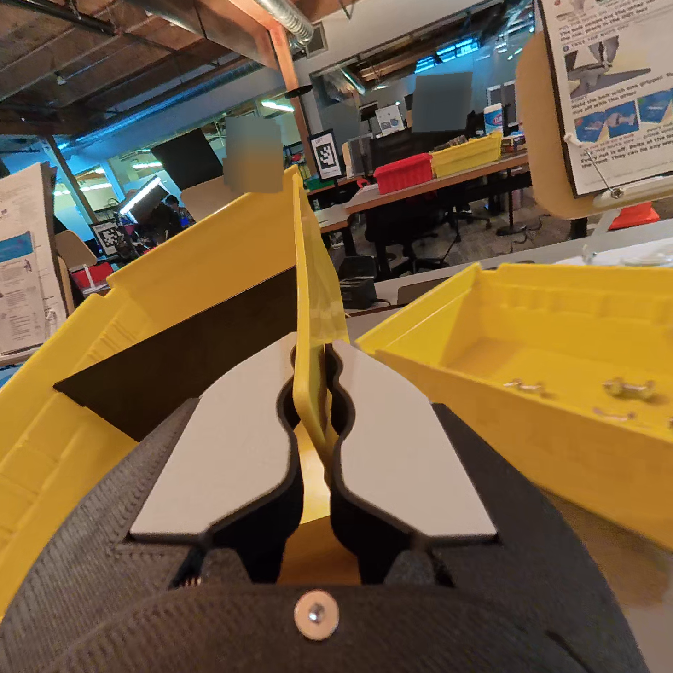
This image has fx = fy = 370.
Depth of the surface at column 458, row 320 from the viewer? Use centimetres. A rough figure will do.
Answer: 48 cm.
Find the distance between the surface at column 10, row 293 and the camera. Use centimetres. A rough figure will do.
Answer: It's 88 cm away.
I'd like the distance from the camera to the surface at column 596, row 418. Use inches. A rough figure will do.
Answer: Its depth is about 9 in.
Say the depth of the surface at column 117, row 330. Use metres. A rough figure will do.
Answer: Around 0.32 m.
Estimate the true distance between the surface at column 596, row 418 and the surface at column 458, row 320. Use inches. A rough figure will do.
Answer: Roughly 10 in in a straight line.
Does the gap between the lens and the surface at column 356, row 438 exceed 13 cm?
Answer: No.
